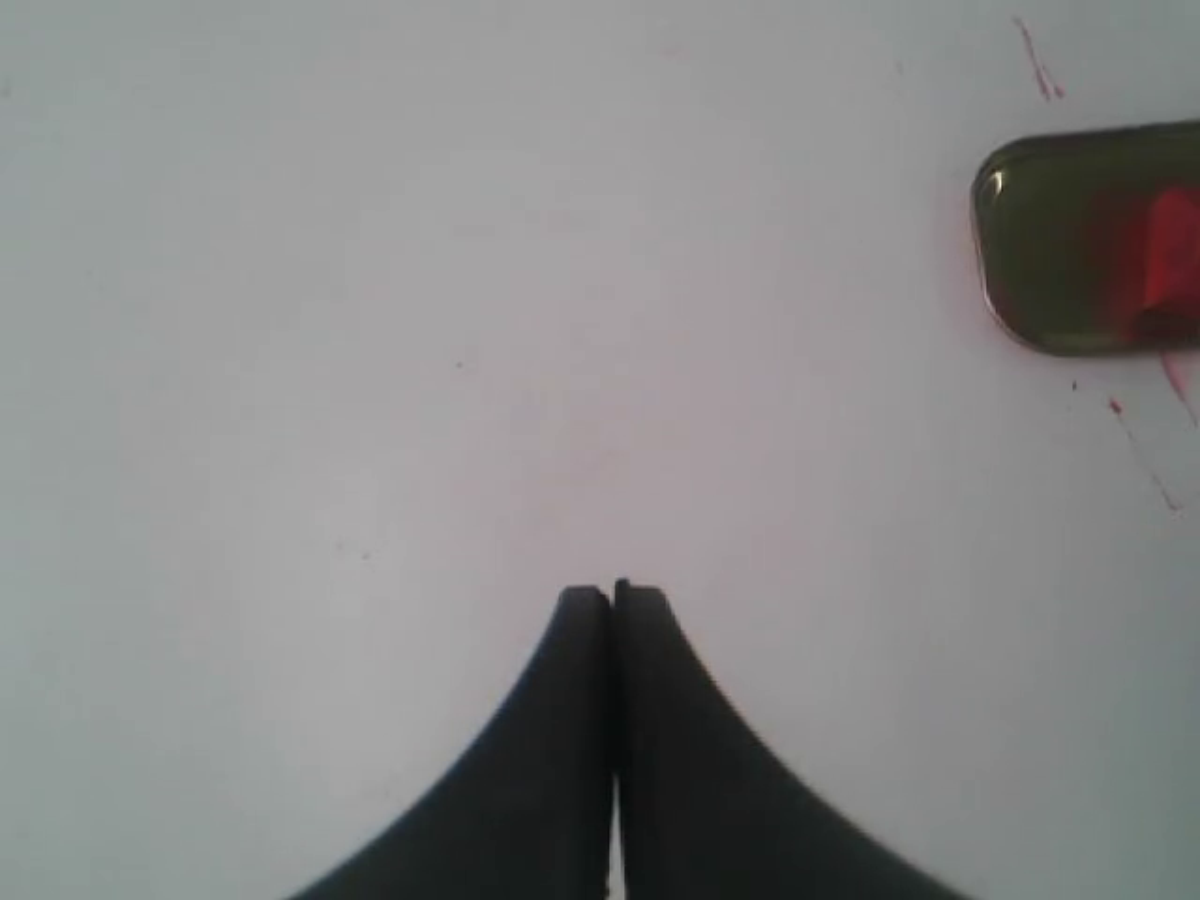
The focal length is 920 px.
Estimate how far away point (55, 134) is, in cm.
38.3
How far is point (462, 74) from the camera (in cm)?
37.8
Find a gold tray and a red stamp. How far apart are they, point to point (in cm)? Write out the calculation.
Gold tray: at (1060, 233), depth ≈ 33.9 cm
Red stamp: at (1172, 254), depth ≈ 33.4 cm
Difference across the image ≈ 3.9 cm
Depth difference = 33.9 - 33.4 = 0.5 cm
Distance = √(difference across the image² + depth difference²) = √(3.9² + 0.5²) = 3.9 cm
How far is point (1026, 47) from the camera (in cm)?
36.2
